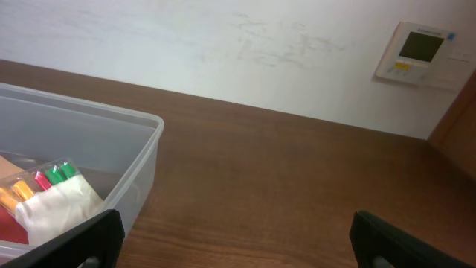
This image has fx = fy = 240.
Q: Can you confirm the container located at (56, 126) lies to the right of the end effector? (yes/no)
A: no
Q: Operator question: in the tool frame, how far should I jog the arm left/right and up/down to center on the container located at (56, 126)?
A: left: 23.0 cm and down: 4.7 cm
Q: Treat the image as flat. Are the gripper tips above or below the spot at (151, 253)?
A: above
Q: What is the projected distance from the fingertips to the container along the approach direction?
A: 20.8 cm
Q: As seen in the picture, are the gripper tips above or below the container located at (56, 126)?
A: below
